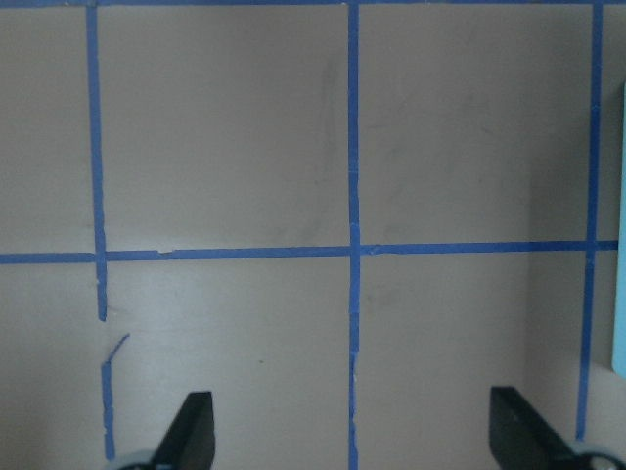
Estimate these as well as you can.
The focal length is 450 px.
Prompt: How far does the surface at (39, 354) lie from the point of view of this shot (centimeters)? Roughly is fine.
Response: It's about 44 cm away.

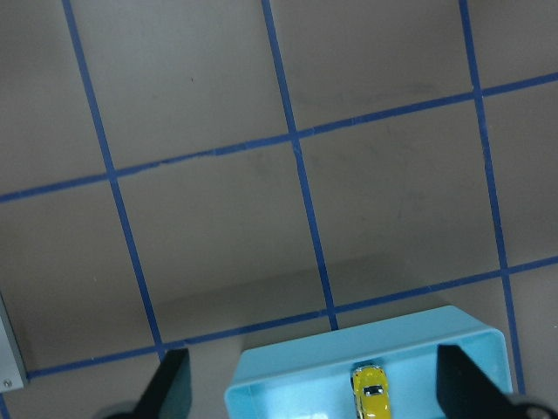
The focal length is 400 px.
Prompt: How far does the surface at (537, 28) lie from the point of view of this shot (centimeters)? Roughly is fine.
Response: It's about 51 cm away.

